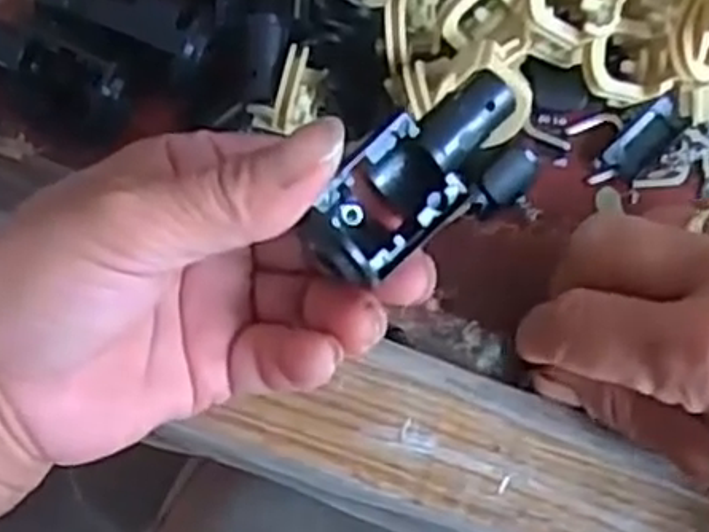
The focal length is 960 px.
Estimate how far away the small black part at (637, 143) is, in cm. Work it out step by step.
Edges: (673, 92), (598, 183)
Physical span ~ 3.4 cm
Span in pixels = sqrt((673 - 598)**2 + (183 - 92)**2) = 118 px
Distance = focal length * physical span / span in pixels = 960 * 3.4 / 118 = 27.7 cm
